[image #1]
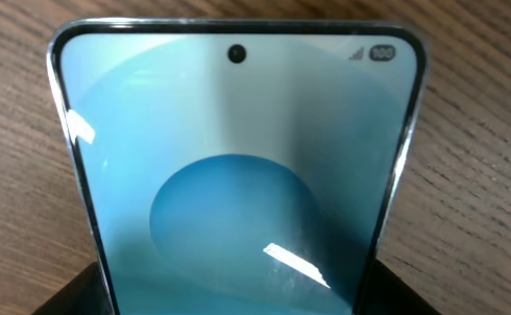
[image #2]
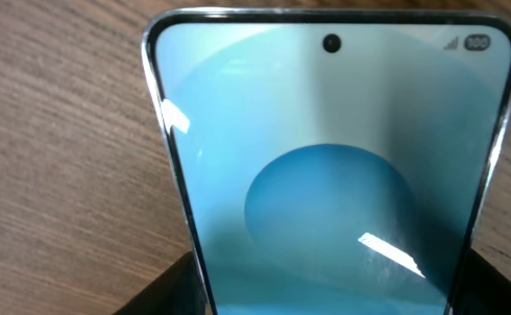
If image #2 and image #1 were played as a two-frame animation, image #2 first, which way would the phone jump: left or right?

Left

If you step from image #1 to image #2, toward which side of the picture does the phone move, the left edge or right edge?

Right edge

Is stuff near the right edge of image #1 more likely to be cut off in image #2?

Yes

